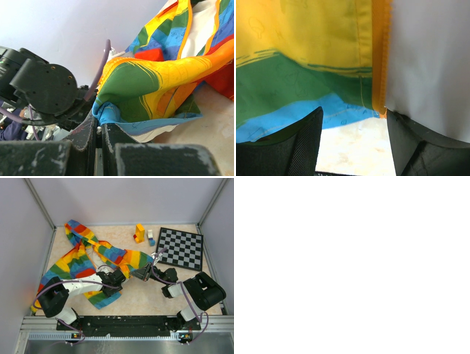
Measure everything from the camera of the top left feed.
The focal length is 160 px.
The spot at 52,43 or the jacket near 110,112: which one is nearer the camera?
The jacket near 110,112.
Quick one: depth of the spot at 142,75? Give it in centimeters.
Approximately 15.2 cm.
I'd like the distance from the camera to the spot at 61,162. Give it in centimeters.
Approximately 2.9 cm.
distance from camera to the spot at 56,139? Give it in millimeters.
Approximately 811 mm.
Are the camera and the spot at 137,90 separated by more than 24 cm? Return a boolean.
False
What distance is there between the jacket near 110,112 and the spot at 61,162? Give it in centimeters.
Approximately 10.3 cm.
